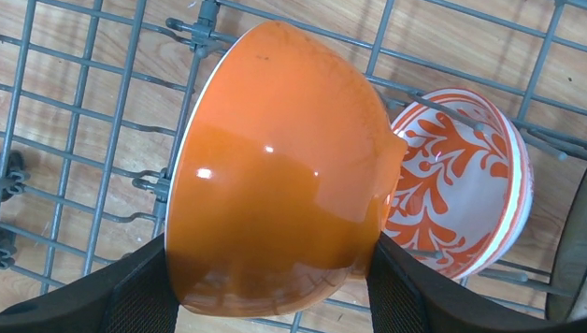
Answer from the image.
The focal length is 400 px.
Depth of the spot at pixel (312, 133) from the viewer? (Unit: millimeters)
113

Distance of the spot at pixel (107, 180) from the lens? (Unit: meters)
0.273

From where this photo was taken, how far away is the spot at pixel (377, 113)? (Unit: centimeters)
13.1

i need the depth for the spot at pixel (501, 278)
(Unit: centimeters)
29.8

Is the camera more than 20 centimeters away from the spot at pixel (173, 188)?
No.

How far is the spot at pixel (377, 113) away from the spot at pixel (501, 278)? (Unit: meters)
0.234

